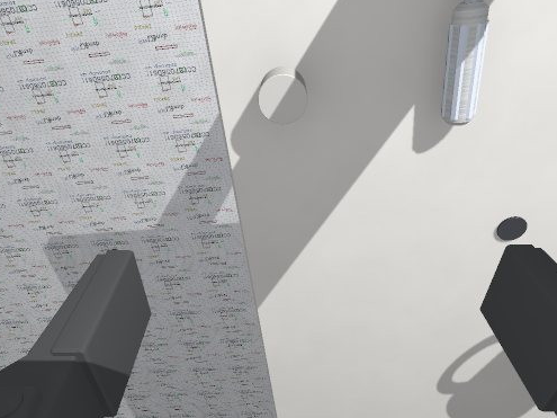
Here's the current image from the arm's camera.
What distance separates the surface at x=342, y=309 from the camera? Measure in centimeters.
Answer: That's 34.5 cm.
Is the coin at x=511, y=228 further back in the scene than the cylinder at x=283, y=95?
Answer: yes
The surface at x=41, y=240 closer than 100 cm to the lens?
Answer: no
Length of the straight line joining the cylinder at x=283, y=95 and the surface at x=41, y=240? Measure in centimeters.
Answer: They're about 140.2 cm apart.
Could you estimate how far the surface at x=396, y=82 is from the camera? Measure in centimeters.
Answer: It's about 23.9 cm away.
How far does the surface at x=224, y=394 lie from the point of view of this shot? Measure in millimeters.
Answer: Close to 1795 mm.
